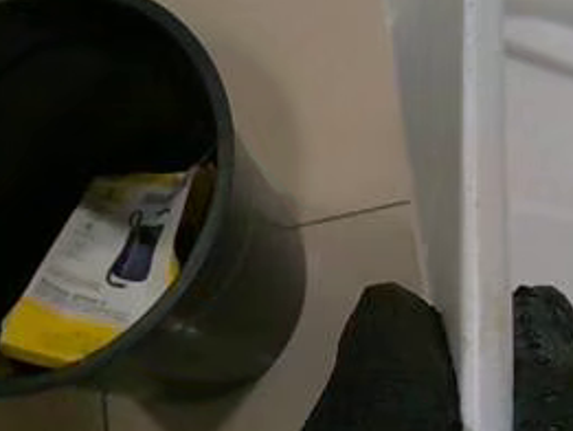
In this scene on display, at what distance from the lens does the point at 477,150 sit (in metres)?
0.09

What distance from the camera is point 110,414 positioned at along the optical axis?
2.376 ft

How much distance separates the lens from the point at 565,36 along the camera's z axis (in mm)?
178

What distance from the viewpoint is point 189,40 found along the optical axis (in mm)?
513

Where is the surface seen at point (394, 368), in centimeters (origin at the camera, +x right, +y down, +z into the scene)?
(0.8, 1.2, 6.9)

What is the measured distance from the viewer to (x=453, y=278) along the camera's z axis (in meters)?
0.08

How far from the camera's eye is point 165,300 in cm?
46.4

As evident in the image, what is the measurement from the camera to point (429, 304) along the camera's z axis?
8.0 centimetres

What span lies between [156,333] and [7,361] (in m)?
0.17

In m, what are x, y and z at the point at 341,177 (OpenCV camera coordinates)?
(0.046, -0.031, 0.729)

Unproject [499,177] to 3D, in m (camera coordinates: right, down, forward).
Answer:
(0.021, -0.004, 0.084)

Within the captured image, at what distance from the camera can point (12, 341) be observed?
0.60 meters

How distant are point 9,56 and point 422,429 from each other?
22.80 inches

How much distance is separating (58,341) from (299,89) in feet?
0.97

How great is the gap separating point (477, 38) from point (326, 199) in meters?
0.63

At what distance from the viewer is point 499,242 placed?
0.08 meters
